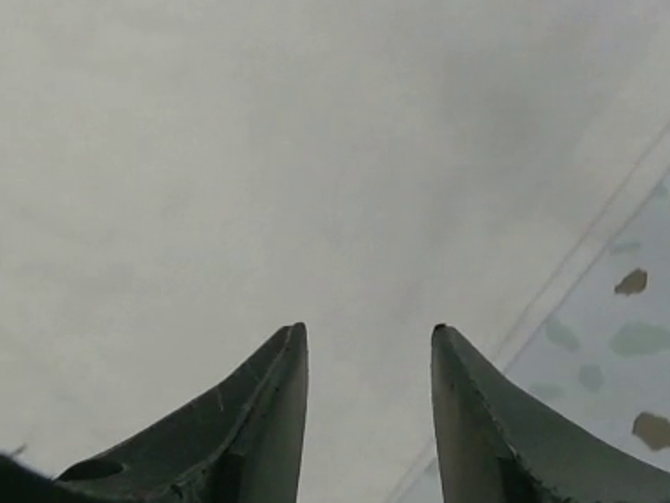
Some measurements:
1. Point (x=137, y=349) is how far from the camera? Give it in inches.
That's 11.9 inches.
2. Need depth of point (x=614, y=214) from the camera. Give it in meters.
0.237 meters.
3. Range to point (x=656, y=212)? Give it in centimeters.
Around 23.4 centimeters.
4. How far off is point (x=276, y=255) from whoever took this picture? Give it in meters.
That's 0.271 meters.
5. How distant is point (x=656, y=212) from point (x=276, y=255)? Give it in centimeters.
14.0 centimeters or so.
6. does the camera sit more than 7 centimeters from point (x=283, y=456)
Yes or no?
yes
